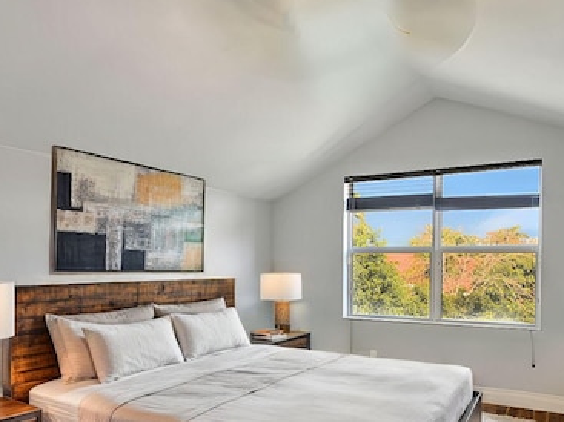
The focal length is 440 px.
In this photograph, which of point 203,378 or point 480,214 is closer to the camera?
point 203,378

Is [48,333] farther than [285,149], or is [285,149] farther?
[285,149]

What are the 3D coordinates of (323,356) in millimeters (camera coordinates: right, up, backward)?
(326, -1117, -3286)

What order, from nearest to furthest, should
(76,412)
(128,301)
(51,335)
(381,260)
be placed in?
(76,412) < (51,335) < (128,301) < (381,260)

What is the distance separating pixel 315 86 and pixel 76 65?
1.61 metres

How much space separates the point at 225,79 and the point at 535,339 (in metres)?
3.36

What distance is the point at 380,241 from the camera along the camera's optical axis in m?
4.71

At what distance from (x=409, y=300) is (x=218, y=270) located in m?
1.98

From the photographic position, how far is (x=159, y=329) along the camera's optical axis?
10.9 ft

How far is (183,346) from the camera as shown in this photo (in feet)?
11.4

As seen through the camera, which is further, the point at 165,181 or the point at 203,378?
the point at 165,181

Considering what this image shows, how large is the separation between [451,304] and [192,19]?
3319mm

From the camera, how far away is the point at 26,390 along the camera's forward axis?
9.84 feet

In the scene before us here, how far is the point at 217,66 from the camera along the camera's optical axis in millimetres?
3024

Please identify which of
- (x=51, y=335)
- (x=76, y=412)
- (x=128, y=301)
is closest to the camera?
(x=76, y=412)

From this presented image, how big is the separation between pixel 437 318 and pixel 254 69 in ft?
9.45

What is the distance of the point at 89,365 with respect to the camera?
2965 millimetres

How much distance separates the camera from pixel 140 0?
2.41 meters

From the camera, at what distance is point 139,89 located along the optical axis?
305cm

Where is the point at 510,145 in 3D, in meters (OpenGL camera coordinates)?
(2.14, 0.62, -3.86)

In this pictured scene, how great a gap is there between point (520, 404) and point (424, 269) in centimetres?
155

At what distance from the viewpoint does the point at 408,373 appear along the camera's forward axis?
265 centimetres

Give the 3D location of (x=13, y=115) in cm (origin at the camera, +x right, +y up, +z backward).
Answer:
(-152, 54, -295)
